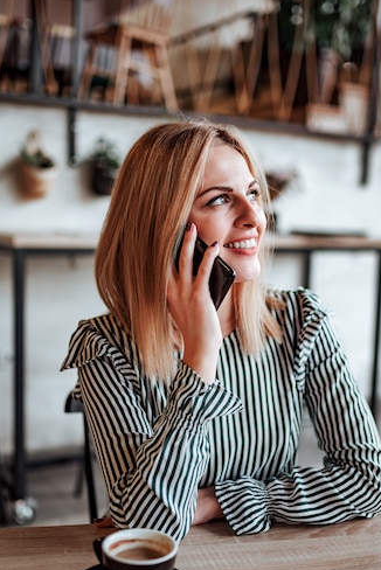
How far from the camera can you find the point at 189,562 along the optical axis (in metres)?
0.83

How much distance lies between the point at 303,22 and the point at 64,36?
160cm

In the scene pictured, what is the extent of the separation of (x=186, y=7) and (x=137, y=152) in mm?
7039

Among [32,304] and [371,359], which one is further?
[371,359]

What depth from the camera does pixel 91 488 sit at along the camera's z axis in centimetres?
137

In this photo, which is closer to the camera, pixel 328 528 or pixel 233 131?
pixel 328 528

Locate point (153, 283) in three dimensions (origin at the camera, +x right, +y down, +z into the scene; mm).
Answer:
(-67, -3, 1219)

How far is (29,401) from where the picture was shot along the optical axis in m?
3.35

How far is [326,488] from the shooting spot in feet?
3.55

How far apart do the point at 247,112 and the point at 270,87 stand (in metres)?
0.46

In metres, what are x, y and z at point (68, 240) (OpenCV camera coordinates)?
(-0.50, -0.18, 2.74)

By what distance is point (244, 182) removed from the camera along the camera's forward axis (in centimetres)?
127

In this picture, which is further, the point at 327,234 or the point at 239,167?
the point at 327,234

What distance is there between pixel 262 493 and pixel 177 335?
1.19ft

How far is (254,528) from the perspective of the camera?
0.96m

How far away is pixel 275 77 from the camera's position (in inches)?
185

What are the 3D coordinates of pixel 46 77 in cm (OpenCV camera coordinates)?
(-91, -130, 422)

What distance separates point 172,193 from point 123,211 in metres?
0.11

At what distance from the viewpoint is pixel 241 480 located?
1120 millimetres

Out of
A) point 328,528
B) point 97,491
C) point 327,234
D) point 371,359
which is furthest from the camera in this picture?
point 371,359

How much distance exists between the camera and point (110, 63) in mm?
4882

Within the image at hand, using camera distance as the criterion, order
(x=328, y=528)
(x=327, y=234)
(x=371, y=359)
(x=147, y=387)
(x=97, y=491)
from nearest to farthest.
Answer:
(x=328, y=528) < (x=147, y=387) < (x=97, y=491) < (x=327, y=234) < (x=371, y=359)

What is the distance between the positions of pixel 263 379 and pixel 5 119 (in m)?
2.31
